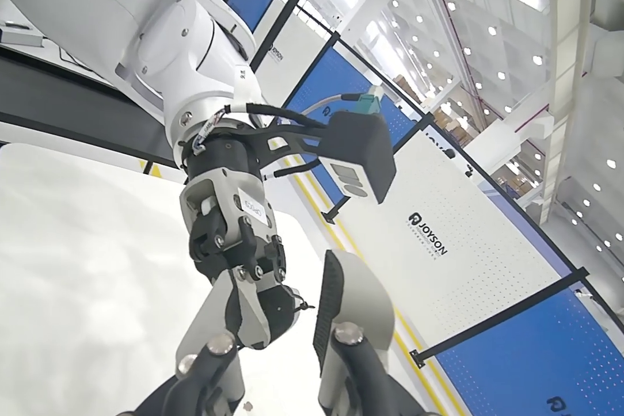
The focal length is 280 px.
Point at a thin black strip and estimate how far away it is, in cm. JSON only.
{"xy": [578, 276], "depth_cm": 129.5}
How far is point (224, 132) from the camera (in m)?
0.233
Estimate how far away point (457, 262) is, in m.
1.554
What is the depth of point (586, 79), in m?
3.361
